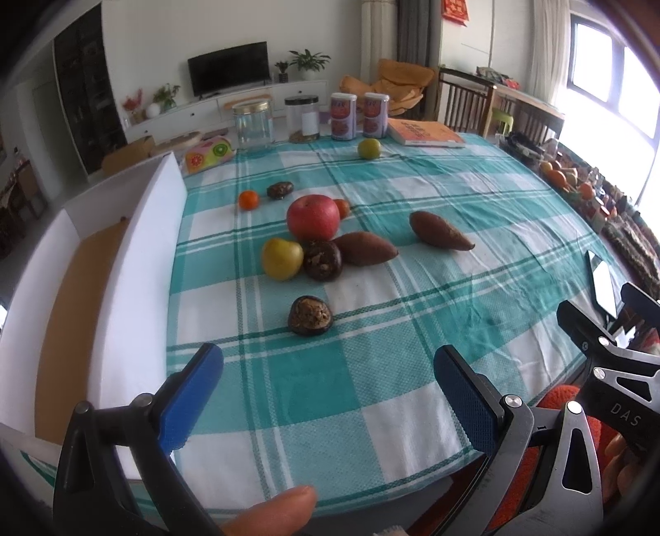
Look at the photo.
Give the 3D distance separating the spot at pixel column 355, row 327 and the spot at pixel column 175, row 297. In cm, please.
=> 22.1 centimeters
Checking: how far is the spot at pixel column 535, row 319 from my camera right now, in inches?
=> 9.4 inches
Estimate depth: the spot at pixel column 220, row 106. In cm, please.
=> 209.6 centimeters
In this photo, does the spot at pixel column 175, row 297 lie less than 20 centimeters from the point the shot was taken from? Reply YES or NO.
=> NO
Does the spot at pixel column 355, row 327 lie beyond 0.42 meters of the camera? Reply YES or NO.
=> NO
